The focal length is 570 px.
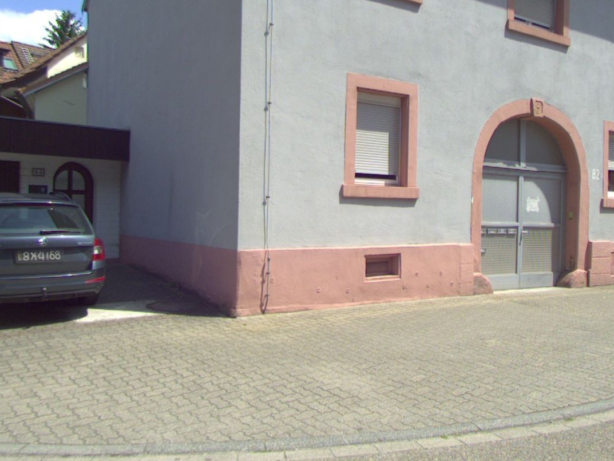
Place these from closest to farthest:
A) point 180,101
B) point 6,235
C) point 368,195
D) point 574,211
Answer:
point 6,235 < point 368,195 < point 180,101 < point 574,211

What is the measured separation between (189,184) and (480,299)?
4909 mm

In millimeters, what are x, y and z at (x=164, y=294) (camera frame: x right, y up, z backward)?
(-2179, -946, -8768)

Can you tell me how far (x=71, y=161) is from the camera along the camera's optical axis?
11938mm

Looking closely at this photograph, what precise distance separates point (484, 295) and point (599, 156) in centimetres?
447

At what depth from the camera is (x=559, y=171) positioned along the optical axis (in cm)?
1122

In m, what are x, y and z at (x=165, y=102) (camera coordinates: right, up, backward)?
(-2.46, 2.14, -9.85)

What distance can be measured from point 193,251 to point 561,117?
731 cm

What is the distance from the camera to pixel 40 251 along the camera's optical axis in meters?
6.63

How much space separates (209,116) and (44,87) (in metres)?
8.54

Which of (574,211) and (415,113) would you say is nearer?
(415,113)

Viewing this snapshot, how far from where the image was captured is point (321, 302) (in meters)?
8.06

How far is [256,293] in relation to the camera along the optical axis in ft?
24.7

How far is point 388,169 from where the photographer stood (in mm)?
8907

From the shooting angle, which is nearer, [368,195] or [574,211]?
[368,195]

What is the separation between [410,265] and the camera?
29.2 feet

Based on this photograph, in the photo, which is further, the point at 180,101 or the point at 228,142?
the point at 180,101

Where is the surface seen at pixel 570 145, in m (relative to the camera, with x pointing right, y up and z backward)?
(5.23, 1.62, -11.12)

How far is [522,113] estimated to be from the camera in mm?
10364

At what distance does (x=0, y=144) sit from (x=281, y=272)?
6.09 metres

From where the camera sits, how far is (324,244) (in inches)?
320

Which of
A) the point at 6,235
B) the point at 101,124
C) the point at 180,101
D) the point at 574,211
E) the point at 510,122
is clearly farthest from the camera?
the point at 101,124

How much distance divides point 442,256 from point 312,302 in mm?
2515
